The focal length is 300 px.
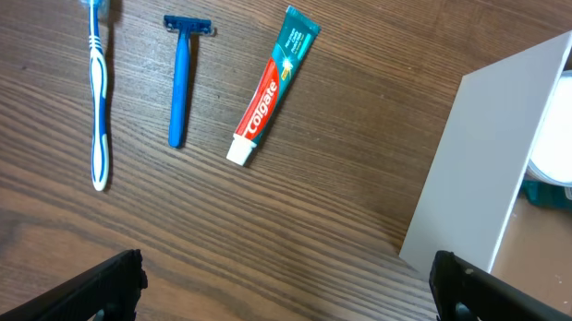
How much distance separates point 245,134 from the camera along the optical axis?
0.250 metres

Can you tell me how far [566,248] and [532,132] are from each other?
0.645 feet

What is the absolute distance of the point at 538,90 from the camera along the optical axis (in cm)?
18.4

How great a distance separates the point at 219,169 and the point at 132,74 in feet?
0.373

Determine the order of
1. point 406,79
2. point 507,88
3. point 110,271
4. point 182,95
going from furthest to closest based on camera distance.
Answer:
point 406,79 > point 182,95 > point 507,88 > point 110,271

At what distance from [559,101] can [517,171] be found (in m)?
0.070

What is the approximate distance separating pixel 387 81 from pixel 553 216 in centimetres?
20.9

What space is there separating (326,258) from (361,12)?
0.230 m

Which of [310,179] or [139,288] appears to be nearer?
[139,288]

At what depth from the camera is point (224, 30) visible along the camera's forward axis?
0.880 ft

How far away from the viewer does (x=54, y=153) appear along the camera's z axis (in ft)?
0.858

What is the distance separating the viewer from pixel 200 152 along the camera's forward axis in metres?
0.268

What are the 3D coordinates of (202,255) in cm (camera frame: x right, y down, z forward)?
(-7.5, 8.5, 27.0)

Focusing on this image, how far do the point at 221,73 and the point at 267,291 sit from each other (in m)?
0.202

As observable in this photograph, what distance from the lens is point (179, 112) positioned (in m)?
0.257

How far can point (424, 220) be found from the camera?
0.257m

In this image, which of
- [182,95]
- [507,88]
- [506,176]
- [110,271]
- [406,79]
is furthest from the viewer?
[406,79]

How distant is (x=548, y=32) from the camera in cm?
28.6

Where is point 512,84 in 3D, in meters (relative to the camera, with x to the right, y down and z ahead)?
(0.160, -0.054, 0.208)

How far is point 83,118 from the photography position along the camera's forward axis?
26.2 cm

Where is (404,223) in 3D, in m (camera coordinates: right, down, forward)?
(0.111, 0.059, 0.279)

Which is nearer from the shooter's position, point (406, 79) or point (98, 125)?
point (98, 125)

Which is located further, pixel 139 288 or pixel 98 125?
pixel 98 125
